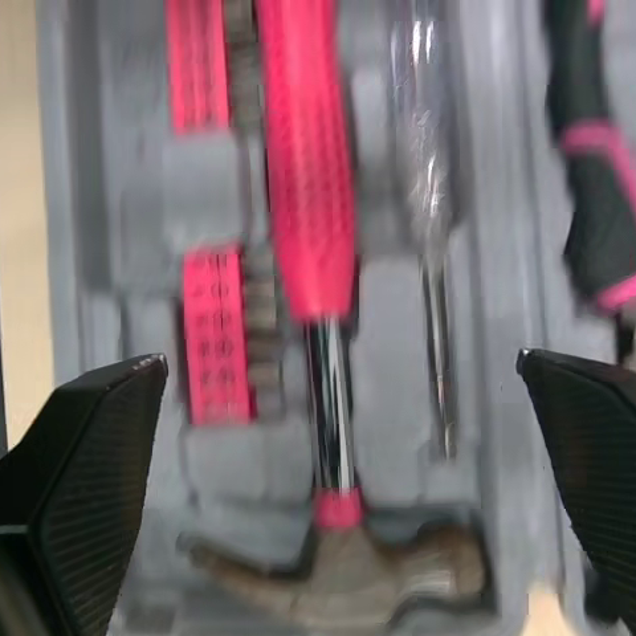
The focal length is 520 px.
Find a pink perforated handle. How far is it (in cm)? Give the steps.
Location: (312, 199)
Edges: (268, 162), (349, 156)
Apparent size = sqrt((349 - 268)^2 + (162 - 156)^2) = 81 px
True size: about 2.1 cm
Depth = focal length * true size / apparent size = 520 * 2.1 / 81 = 13.5 cm
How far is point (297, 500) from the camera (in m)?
0.140
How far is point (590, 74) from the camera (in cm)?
12.6
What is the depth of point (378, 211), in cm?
13.9
